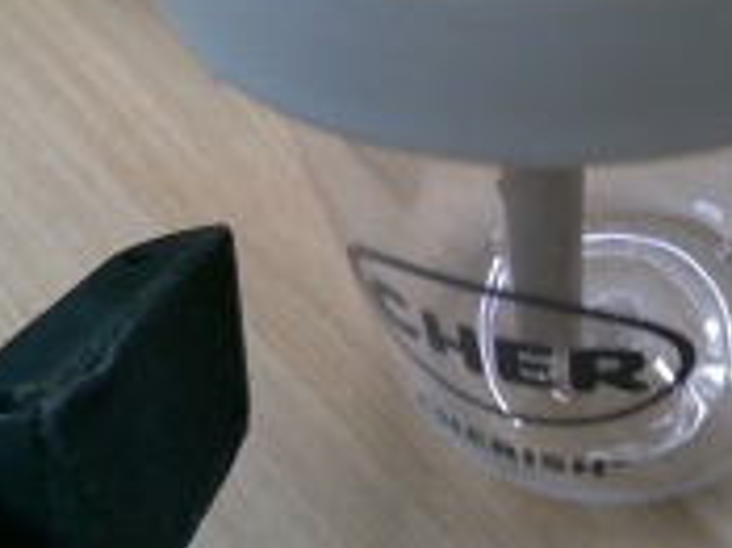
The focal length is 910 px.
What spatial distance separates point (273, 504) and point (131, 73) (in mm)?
119

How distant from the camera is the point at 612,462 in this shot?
0.111 metres

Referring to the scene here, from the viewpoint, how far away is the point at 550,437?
0.108 meters

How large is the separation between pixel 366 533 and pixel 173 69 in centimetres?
12.6

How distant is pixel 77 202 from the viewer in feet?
0.658

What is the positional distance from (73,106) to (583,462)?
0.156m

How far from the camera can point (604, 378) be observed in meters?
0.095

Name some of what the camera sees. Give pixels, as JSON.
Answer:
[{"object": "tumbler", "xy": [587, 165]}]

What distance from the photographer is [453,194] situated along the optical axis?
84 mm

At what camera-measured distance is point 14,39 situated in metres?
0.242

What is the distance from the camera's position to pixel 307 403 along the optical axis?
0.158 meters

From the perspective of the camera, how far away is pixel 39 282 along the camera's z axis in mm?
189

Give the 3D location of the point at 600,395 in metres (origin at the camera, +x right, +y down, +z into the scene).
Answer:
(0.026, 0.013, 0.097)

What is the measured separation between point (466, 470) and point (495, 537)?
0.039 ft

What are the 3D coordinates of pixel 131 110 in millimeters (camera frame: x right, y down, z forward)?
(-51, -37, 215)
